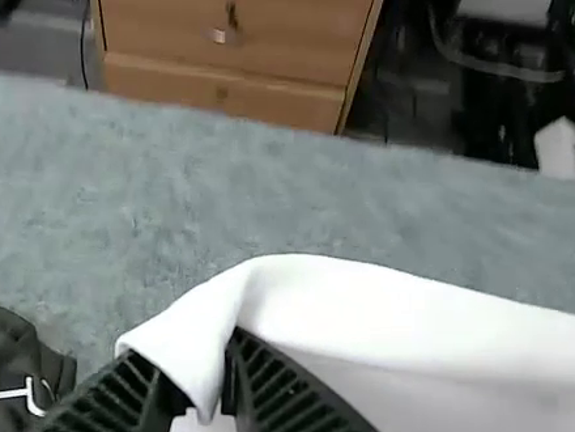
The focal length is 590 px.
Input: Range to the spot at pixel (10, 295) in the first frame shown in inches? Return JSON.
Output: {"value_in": 12.4}
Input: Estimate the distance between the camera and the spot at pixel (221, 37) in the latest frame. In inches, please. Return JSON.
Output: {"value_in": 34.8}
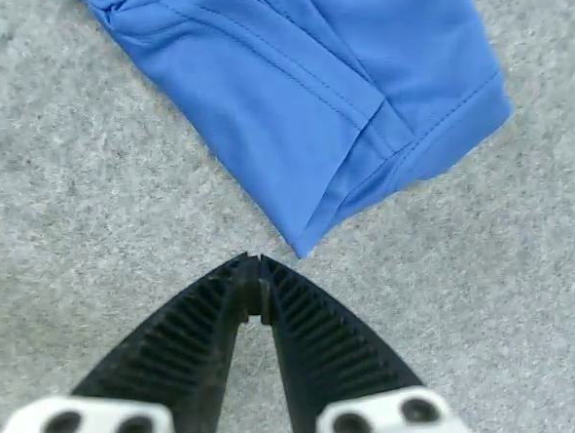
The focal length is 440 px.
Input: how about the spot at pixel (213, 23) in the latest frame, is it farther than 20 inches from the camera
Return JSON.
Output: {"value": false}
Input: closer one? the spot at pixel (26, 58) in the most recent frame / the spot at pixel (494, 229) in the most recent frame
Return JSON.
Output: {"value": "spot at pixel (26, 58) in the most recent frame"}
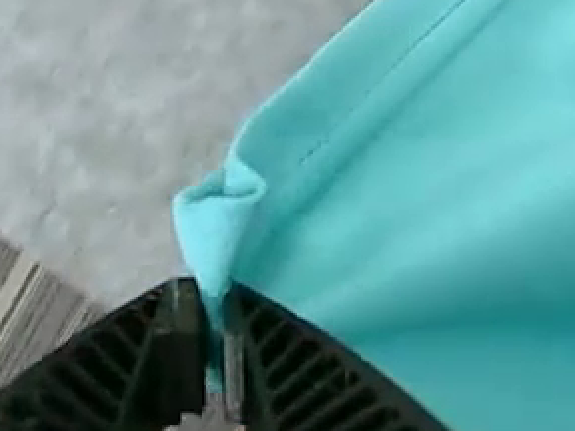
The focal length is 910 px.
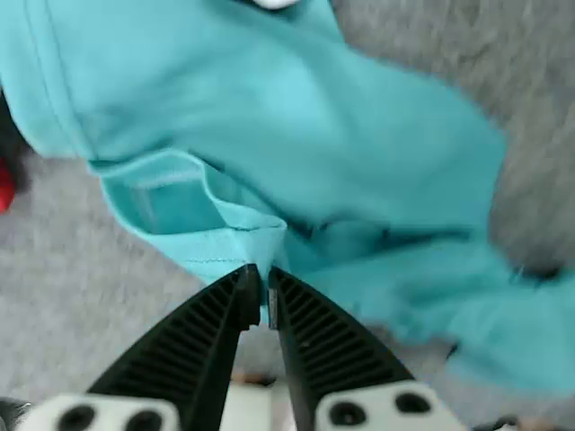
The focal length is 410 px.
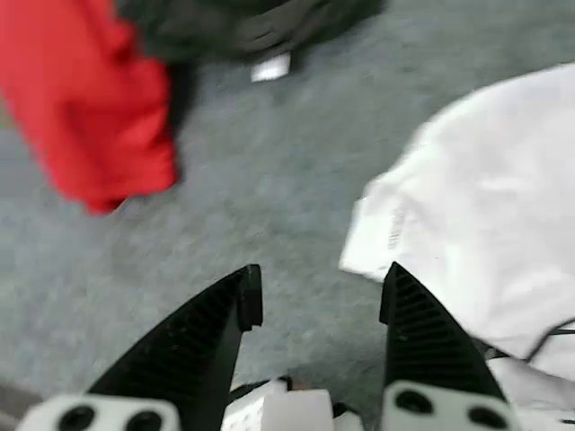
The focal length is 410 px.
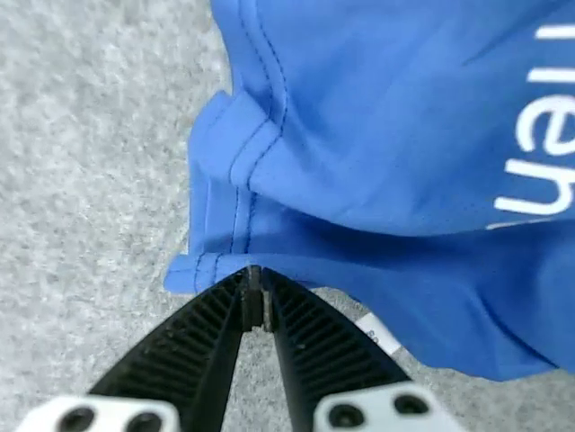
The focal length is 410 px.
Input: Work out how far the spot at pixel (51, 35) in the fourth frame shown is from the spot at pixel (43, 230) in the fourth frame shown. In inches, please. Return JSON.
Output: {"value_in": 4.3}
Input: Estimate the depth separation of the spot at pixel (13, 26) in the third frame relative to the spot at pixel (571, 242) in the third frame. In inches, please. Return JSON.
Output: {"value_in": 3.6}
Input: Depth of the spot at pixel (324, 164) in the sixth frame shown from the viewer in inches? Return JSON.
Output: {"value_in": 4.6}
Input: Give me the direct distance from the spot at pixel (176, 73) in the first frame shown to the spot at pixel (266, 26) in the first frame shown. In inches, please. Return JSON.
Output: {"value_in": 7.4}
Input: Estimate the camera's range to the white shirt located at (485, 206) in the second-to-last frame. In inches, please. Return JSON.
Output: {"value_in": 9.7}
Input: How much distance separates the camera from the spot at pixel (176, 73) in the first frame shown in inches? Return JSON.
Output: {"value_in": 38.0}
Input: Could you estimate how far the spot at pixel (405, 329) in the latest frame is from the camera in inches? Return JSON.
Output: {"value_in": 5.3}
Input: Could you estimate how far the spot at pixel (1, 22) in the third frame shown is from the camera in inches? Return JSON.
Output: {"value_in": 11.1}
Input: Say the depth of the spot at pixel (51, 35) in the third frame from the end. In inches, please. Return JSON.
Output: {"value_in": 6.1}
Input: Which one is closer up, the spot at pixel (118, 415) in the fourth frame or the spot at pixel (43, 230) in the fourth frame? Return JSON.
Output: {"value": "spot at pixel (118, 415) in the fourth frame"}
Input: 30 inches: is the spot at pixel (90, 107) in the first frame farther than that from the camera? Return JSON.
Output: {"value": false}
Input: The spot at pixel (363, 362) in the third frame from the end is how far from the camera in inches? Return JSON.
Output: {"value_in": 3.4}
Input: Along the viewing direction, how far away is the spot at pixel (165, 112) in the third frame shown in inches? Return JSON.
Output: {"value_in": 10.9}
